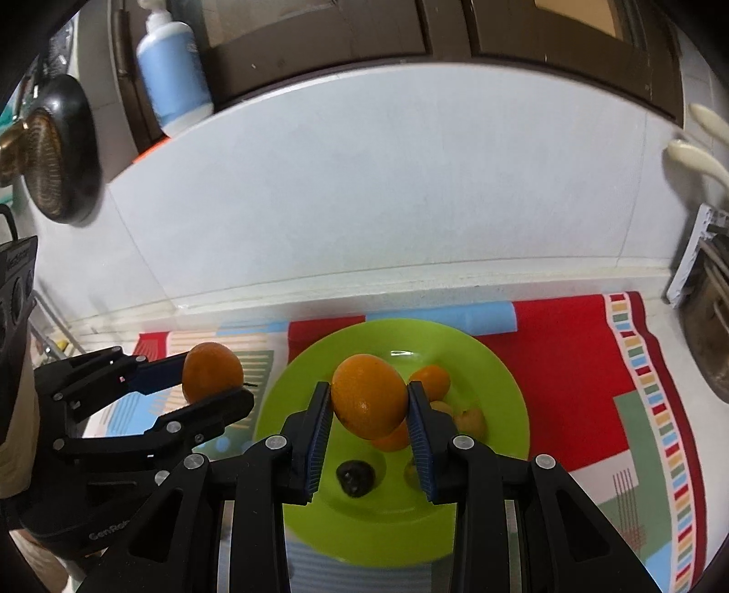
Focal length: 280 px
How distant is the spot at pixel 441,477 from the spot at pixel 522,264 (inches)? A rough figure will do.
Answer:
10in
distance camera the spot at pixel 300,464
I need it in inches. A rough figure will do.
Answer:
3in
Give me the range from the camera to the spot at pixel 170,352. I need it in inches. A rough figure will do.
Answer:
12in
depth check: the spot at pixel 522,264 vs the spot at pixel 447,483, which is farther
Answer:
the spot at pixel 522,264
